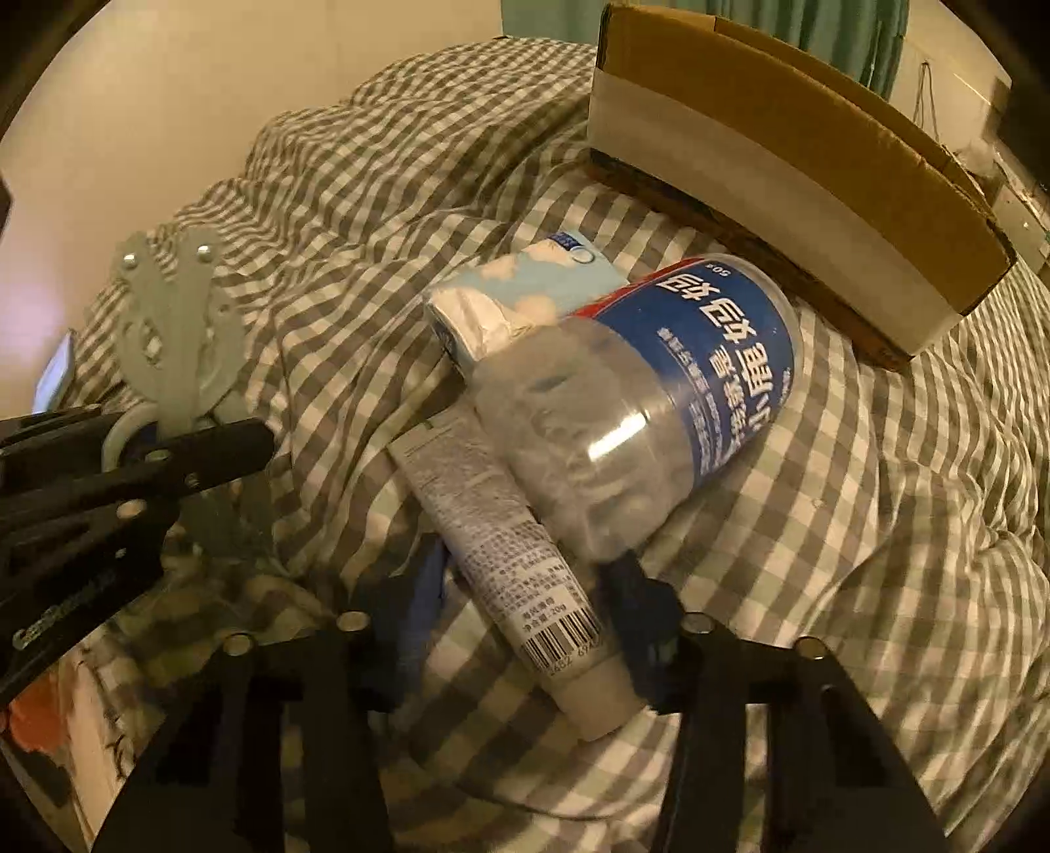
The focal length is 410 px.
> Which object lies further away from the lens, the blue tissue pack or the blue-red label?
That would be the blue tissue pack.
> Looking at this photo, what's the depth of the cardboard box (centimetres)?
10.6 cm.
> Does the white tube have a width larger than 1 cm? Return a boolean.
true
